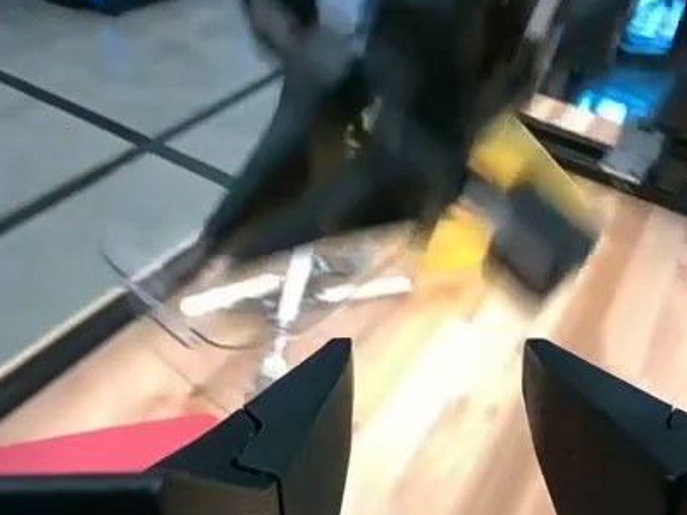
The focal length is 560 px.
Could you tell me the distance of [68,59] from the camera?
9.141 feet

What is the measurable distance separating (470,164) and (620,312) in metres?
0.429

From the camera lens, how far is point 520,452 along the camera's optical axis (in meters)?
0.426

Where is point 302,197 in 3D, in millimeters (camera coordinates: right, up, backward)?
(-15, 23, -213)

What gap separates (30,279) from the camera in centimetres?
171.5

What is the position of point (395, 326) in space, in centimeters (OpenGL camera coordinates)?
(4.9, -6.4, -51.8)

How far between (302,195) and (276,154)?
1.9 centimetres

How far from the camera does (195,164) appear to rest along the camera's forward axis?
7.210 feet

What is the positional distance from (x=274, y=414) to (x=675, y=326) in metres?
0.571

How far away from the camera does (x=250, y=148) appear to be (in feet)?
7.525

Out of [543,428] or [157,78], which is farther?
[157,78]

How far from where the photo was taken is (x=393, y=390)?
1.530 ft

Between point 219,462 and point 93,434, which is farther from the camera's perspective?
point 93,434

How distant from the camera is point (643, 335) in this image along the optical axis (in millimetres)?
520

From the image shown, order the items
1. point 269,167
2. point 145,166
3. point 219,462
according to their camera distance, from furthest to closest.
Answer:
point 145,166
point 269,167
point 219,462

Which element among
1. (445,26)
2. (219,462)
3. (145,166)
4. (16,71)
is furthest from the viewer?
(16,71)

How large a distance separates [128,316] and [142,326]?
16mm

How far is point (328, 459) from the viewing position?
80 mm

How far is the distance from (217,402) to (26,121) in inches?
92.23

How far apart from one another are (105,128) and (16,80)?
622 millimetres

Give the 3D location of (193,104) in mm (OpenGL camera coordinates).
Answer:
(-656, 678, -2536)

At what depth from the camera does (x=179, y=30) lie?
3122mm

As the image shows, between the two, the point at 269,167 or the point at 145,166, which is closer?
the point at 269,167
